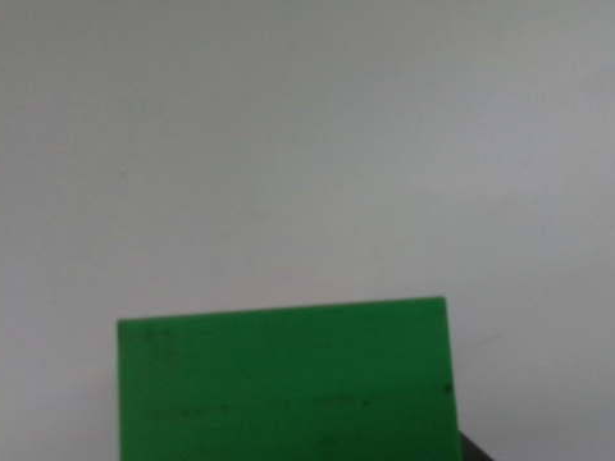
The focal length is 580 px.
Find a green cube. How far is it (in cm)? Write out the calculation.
Pixel: (285, 382)
Edges: (119, 385), (453, 378)
Size in the image = sqrt((453 - 119)^2 + (385 - 378)^2) = 334 px
Physical size: about 4.9 cm
Distance = focal length * physical size / size in the image = 580 * 4.9 / 334 = 8.5 cm
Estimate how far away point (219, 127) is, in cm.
17.3
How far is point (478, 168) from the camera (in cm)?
16.5
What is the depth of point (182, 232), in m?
0.170
